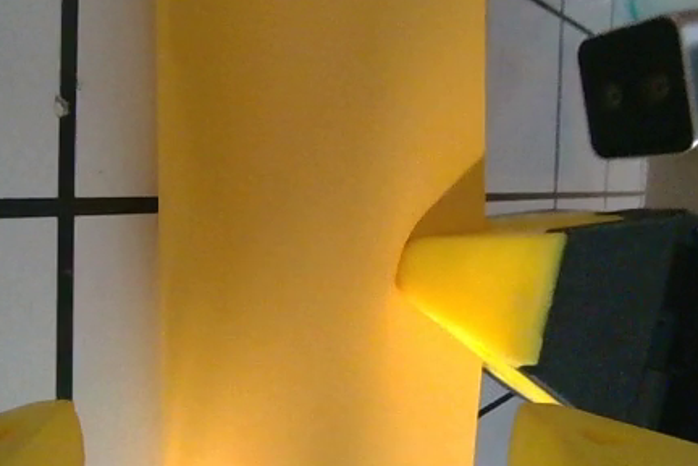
1. From the hand camera, give the creased orange-yellow sheet at x=322, y=10's vertical offset from the gripper centerline.
up 4.5 centimetres
2. How far must I push the gripper forward so the fingertips line up with the creased orange-yellow sheet at x=322, y=10?
approximately 8.9 centimetres
3. How far do I shift left or right to line up with the creased orange-yellow sheet at x=322, y=10?
right 0.7 centimetres
